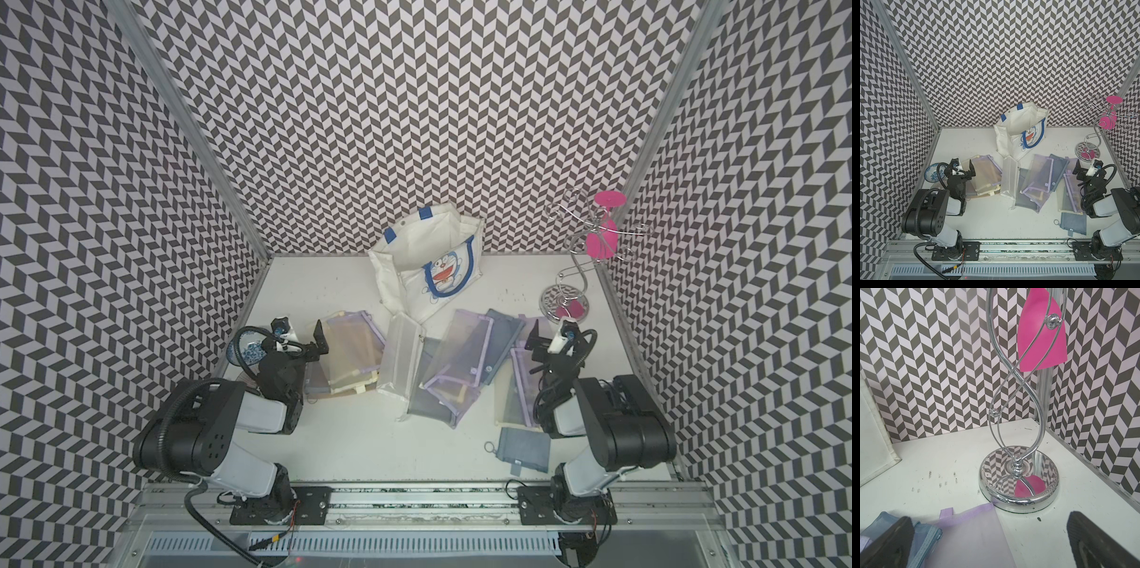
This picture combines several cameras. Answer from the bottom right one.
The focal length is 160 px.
Operator: Give me the depth of pixel x=888, y=368. I need it in cm. Tell me briefly.
Robot: Estimated at 37.7 cm.
Operator: Work out whether pixel x=980, y=537 or pixel x=1138, y=426 is the more distant one. Answer in a sentence.
Robot: Pixel x=1138, y=426 is the more distant one.
Operator: Is pixel x=1079, y=330 nearer than 68 cm to the camera or not?
Robot: Yes.
Operator: Which one's further back, pixel x=1103, y=537 or the lilac pouch seen at x=972, y=535? Answer in a sentence.
Robot: The lilac pouch seen at x=972, y=535 is deeper.
Operator: Do you think pixel x=946, y=330 or pixel x=1059, y=470 is closer to the camera? Answer in a sentence.
Robot: That's pixel x=1059, y=470.
